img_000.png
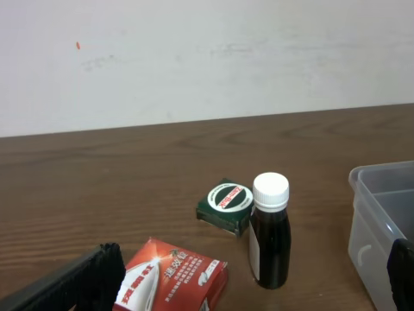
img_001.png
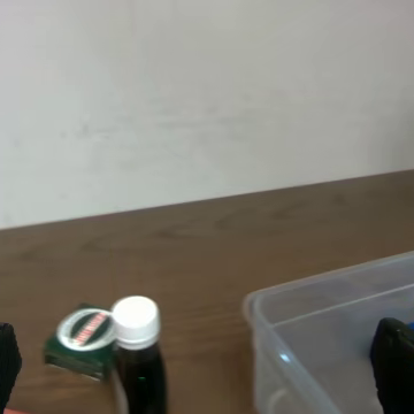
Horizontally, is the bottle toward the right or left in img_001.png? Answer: Left.
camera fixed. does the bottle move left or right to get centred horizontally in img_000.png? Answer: Left.
